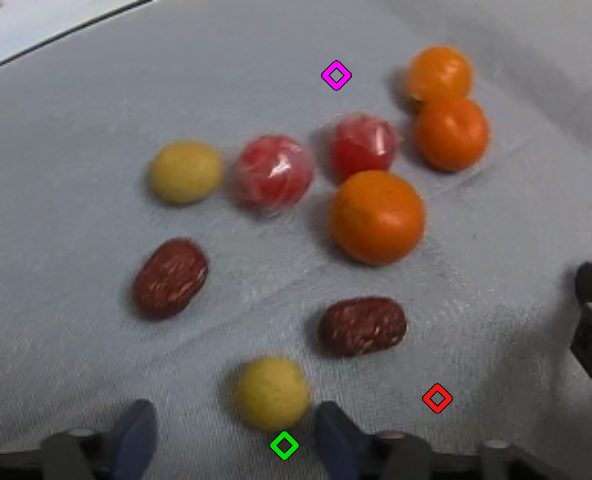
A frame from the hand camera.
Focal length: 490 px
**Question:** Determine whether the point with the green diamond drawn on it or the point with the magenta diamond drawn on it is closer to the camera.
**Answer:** The point with the green diamond drawn on it.

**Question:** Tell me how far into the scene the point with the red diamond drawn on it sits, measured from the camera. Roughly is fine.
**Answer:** 0.17 meters.

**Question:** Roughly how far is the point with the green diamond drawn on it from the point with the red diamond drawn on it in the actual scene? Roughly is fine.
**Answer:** 0.06 meters.

